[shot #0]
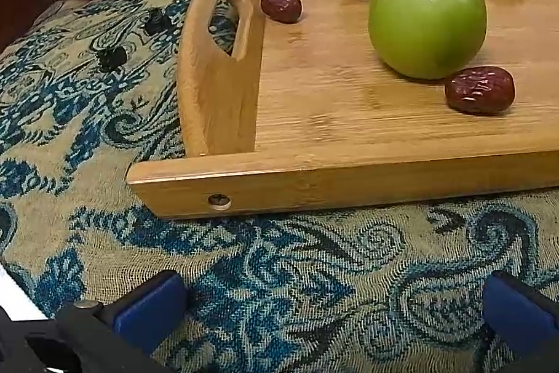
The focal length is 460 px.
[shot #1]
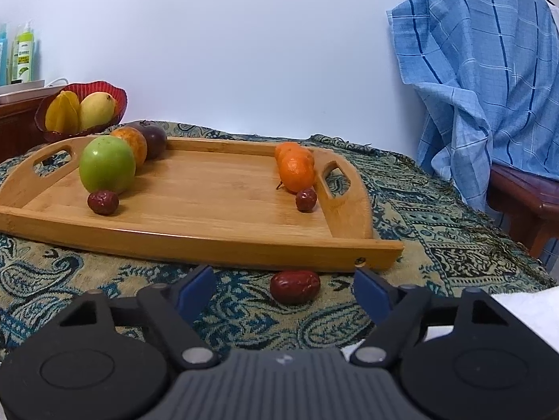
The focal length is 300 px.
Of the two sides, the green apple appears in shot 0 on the right.
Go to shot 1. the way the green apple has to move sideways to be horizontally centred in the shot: right.
